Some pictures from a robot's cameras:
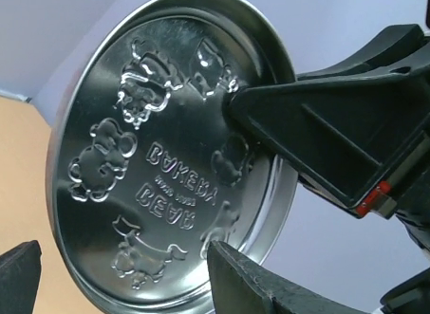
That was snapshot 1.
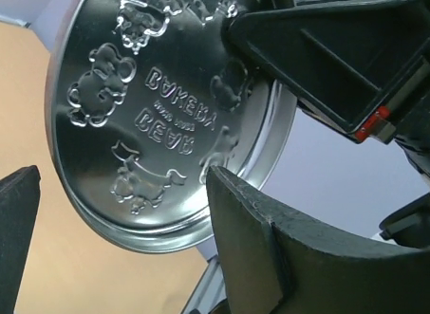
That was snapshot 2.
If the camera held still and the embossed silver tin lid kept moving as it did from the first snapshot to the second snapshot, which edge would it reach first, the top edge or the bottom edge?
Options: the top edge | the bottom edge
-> the top edge
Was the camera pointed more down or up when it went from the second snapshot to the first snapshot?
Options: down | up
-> up
